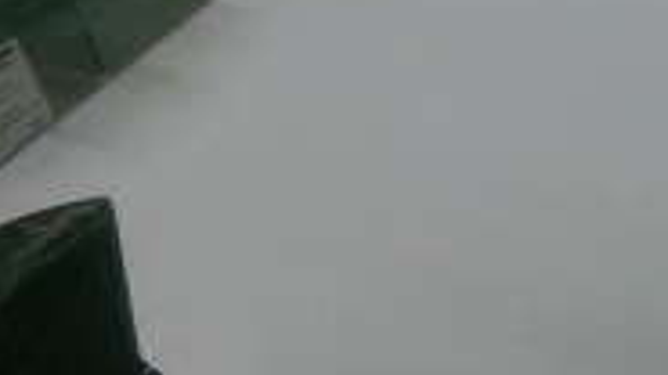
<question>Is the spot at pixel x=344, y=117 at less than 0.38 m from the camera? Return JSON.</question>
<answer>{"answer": true}</answer>
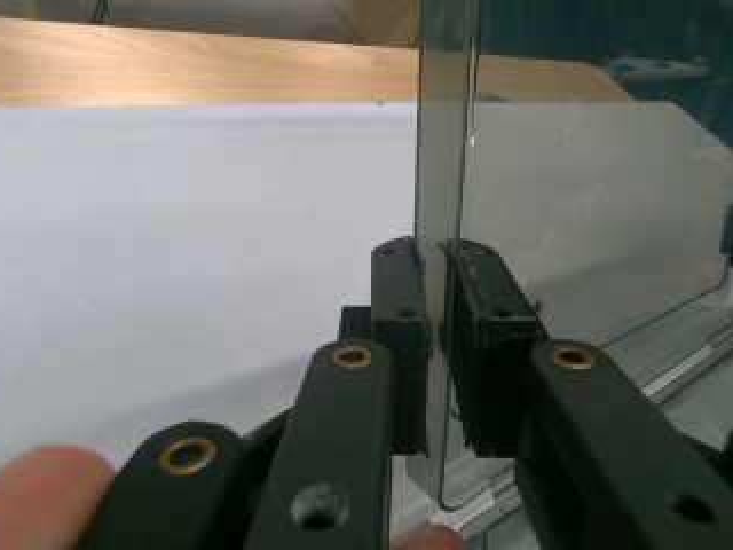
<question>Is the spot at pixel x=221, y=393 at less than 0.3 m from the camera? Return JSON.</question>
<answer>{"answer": true}</answer>
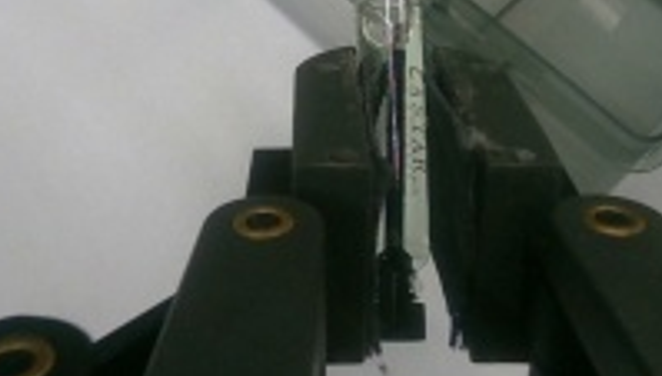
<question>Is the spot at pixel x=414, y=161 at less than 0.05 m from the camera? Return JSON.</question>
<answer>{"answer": false}</answer>
